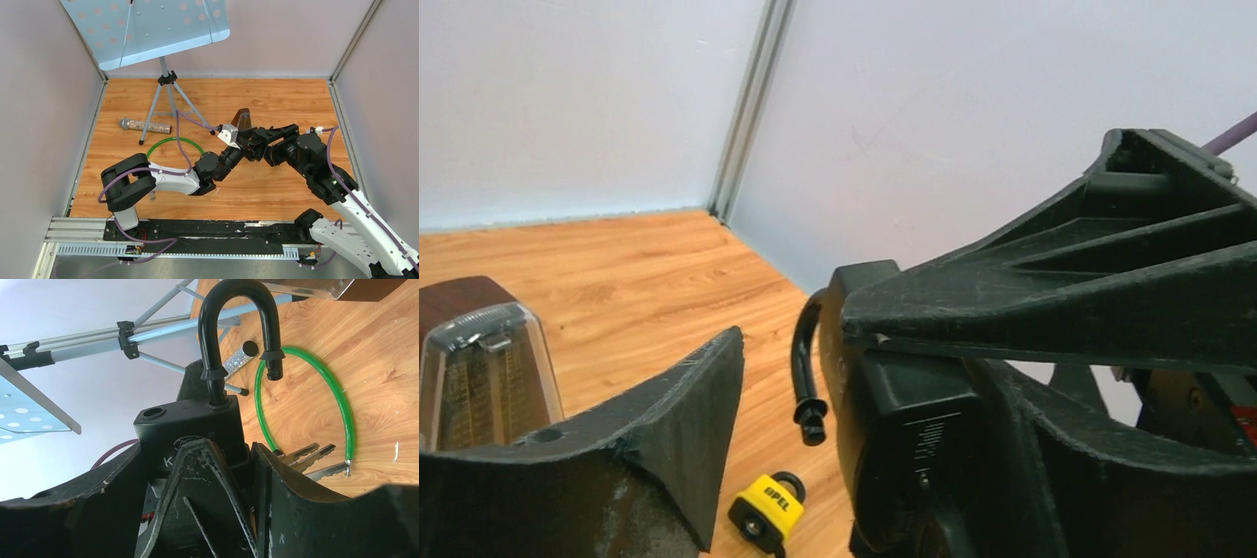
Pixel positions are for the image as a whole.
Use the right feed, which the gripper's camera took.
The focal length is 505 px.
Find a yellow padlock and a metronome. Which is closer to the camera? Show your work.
Yellow padlock: at (769, 505), depth ≈ 36.8 cm
Metronome: at (465, 361), depth ≈ 18.6 cm
Comparison: 18.6 < 36.8
Closer to the camera: metronome
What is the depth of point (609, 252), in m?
0.599
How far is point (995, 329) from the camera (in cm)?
9.2
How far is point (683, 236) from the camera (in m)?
0.698
